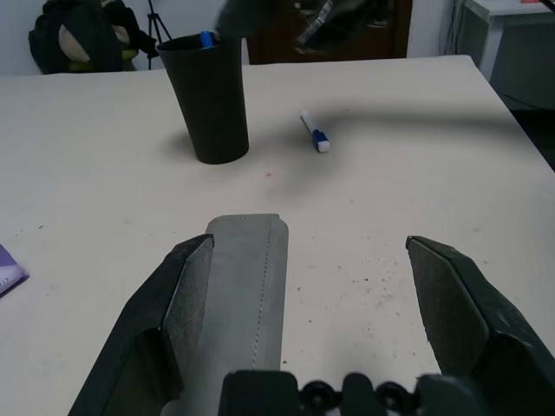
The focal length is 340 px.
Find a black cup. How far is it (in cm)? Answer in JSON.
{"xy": [208, 96], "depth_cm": 32.6}
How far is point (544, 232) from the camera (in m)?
0.243
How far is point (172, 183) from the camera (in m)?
0.341
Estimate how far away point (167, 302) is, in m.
0.078
